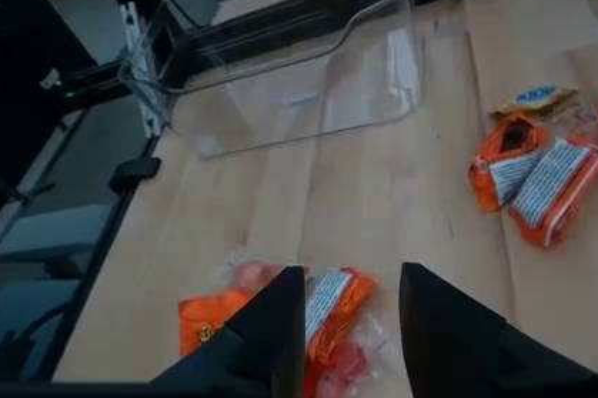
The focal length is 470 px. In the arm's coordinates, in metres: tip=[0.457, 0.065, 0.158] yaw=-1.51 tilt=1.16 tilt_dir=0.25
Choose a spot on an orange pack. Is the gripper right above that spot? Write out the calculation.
Orange pack: pixel (507, 157)
Where the gripper would land: below the image
Offset right in the image ≈ 0.072 m
Offset up in the image ≈ 0.163 m
Image right, in the arm's axes = (cos(yaw), sin(yaw)) = (cos(-1.51), sin(-1.51)) = (0.061, -0.998)
Image up, in the arm's axes = (-sin(yaw), cos(yaw)) = (0.998, 0.061)
Move = offset right · image right + offset up · image up = 0.072 · (0.061, -0.998) + 0.163 · (0.998, 0.061) = (0.167, -0.062) m
Target = tip + move = (0.457, 0.065) + (0.167, -0.062) = (0.624, 0.003) m
Distance to move = √(0.167² + (-0.062)²) = 0.178 m
Lined up (within 0.02 m)? 0.178 ≥ 0.02, so no
